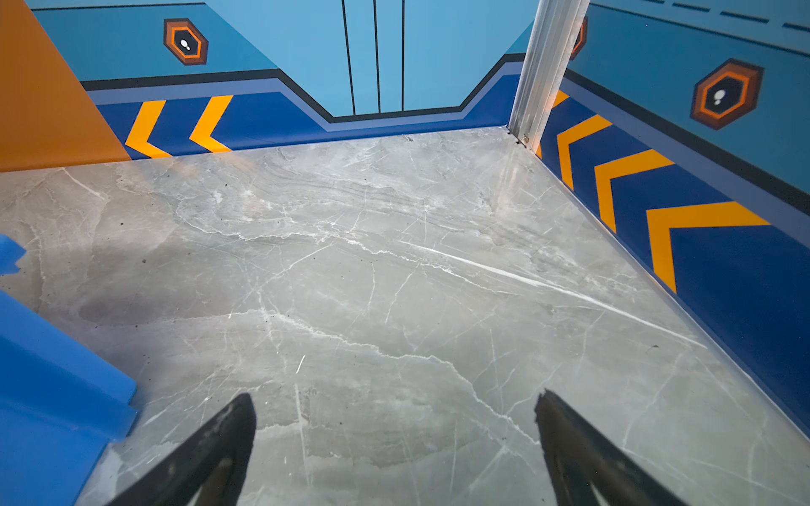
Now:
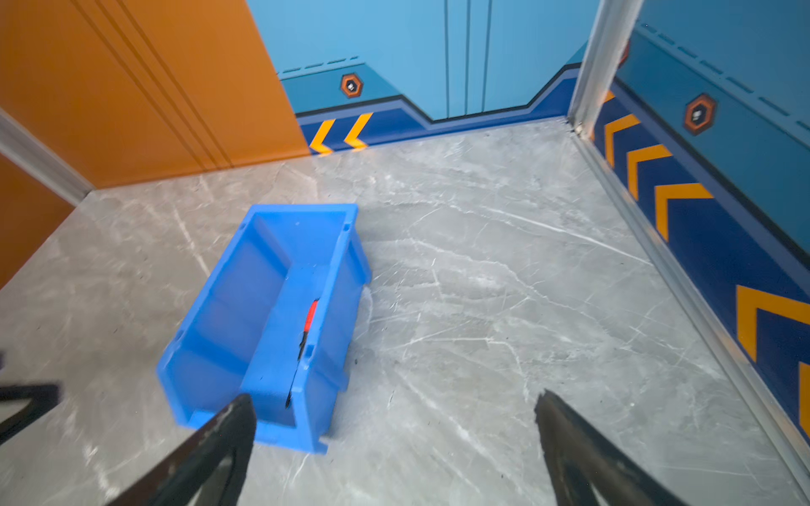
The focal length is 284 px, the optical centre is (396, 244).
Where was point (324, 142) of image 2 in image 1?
[152, 139]
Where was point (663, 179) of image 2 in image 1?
[662, 199]
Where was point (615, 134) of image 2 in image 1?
[573, 145]
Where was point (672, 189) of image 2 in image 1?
[680, 214]
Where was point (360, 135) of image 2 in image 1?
[215, 132]
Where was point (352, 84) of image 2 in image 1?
[187, 39]
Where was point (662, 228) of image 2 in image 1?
[665, 275]
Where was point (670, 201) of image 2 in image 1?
[676, 233]
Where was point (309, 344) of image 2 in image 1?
out of view
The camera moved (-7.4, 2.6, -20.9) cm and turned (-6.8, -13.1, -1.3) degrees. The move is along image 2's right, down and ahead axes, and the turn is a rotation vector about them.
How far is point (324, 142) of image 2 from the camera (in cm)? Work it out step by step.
Same point in image 1: (152, 139)
Lens distortion: small
Without the rotation = (152, 139) rotated by (6.8, 13.1, 1.3) degrees = (242, 114)
Disparity in x = 242 - 324 = -82 px
Pixels from centre = 242 - 396 = -154 px
Depth = (focal length * move right - pixels from centre * move ahead) / disparity = (284 * (-7.4) - (-154) * (-20.9)) / (-82) = (-2101.6 - 3218.6) / (-82) = -5320.2 / (-82) = 64.9 cm
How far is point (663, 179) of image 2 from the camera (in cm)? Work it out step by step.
Same point in image 1: (662, 199)
Lens distortion: small
Without the rotation = (662, 199) rotated by (6.8, 13.1, 1.3) degrees = (835, 152)
Disparity in x = 835 - 663 = 172 px
Pixels from centre = 835 - 396 = 439 px
Depth = (focal length * move right - pixels from centre * move ahead) / disparity = (284 * (-7.4) - 439 * (-20.9)) / 172 = (-2101.6 - (-9175.1)) / 172 = 7073.5 / 172 = 41.1 cm
